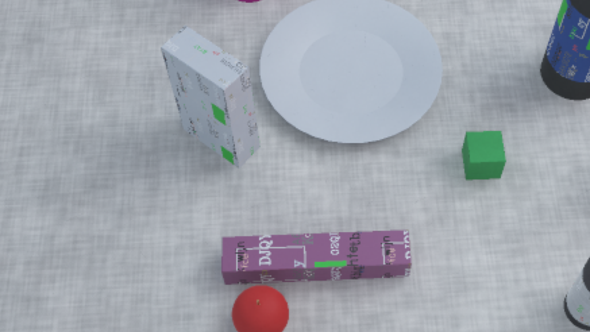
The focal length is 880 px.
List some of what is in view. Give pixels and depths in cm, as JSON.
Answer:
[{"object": "box", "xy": [315, 257], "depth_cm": 98.3}]

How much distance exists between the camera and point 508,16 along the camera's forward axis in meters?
1.191

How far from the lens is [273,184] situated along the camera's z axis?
107.5 cm

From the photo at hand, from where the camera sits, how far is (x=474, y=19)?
1191 millimetres

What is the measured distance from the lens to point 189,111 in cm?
105.8

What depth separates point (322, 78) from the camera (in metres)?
1.145

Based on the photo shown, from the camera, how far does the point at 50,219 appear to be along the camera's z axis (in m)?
1.064

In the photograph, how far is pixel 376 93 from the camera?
113.1cm
